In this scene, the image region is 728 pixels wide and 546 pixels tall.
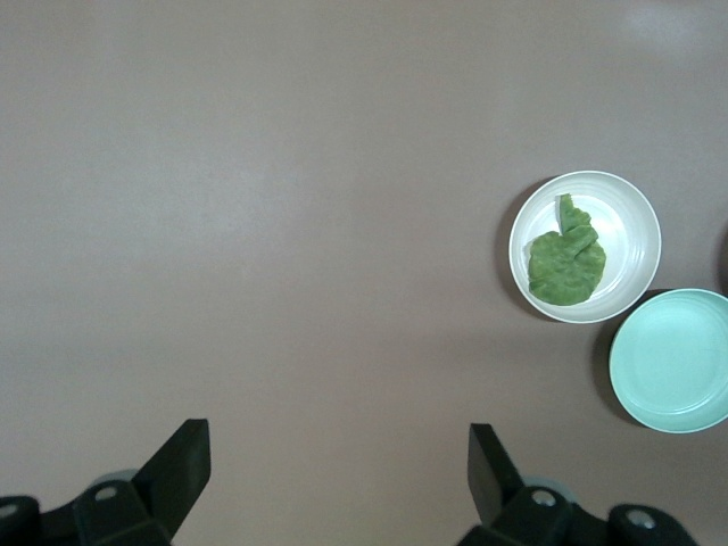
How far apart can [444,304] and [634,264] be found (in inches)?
10.05

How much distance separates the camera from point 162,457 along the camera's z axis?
0.414ft

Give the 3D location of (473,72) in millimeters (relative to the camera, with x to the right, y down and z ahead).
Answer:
(138, -267, 569)

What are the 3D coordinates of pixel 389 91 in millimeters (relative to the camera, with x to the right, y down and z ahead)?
(29, -242, 571)

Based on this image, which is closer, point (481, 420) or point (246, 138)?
point (246, 138)

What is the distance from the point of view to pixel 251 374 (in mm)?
608

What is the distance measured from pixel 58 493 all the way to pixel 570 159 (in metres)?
0.847

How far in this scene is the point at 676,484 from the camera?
62.4 cm

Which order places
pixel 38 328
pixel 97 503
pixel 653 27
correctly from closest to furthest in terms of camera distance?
pixel 97 503
pixel 653 27
pixel 38 328

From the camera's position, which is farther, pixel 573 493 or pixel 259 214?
pixel 573 493

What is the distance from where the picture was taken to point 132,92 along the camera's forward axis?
571 millimetres

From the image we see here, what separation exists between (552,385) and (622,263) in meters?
0.190

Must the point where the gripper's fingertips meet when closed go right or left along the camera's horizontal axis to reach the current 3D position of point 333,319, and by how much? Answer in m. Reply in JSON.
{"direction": "left", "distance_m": 0.035}

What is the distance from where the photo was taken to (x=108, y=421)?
0.613 m

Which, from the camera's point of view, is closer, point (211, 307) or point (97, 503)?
point (97, 503)

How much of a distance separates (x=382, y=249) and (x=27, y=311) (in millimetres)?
493

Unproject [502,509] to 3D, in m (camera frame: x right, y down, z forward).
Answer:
(0.035, 0.060, 0.113)

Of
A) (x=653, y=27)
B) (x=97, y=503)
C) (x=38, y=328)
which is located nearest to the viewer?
(x=97, y=503)

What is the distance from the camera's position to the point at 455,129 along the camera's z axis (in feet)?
1.890

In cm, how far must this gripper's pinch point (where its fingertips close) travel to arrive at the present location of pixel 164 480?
6.4

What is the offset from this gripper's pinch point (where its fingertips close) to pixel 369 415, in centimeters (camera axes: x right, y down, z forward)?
(1.2, 13.0, 44.9)

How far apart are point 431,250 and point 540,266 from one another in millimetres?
144

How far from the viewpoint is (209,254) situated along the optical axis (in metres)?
0.592

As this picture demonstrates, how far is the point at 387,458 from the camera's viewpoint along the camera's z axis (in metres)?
0.619

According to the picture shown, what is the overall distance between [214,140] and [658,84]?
0.585 meters

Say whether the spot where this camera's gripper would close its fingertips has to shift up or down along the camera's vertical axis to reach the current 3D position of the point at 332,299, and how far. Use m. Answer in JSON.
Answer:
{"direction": "up", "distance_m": 0.033}

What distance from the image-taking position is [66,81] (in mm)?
569
